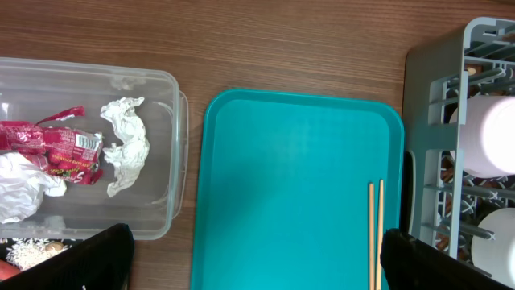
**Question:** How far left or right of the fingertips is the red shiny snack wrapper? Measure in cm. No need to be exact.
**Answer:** 26 to the left

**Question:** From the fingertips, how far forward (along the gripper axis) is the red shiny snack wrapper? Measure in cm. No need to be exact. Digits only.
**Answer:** 24

